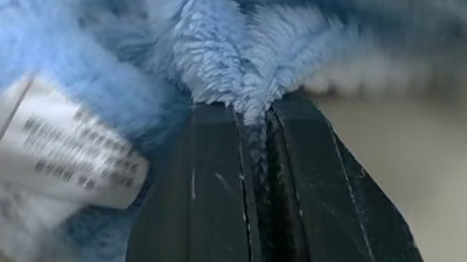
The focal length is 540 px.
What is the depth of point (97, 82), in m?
0.098
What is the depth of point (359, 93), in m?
0.100
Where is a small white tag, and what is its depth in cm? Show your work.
Position in the image: (55, 152)
Endpoints: (6, 124), (144, 180)
Span in the image = sqrt((144 - 6)**2 + (180 - 124)**2) = 149 px
Actual span ~ 2.5 cm
Distance from the camera = focal length * actual span / span in the image = 540 * 2.5 / 149 = 9.1 cm
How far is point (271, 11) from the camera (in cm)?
9.4
